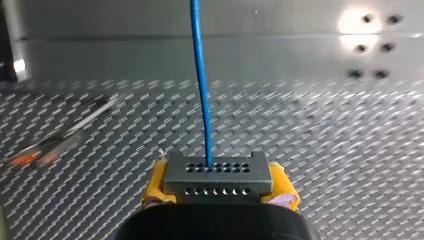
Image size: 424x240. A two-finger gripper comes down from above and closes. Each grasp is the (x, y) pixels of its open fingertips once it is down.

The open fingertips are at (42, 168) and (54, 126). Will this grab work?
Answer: Yes

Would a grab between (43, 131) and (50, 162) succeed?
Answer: Yes

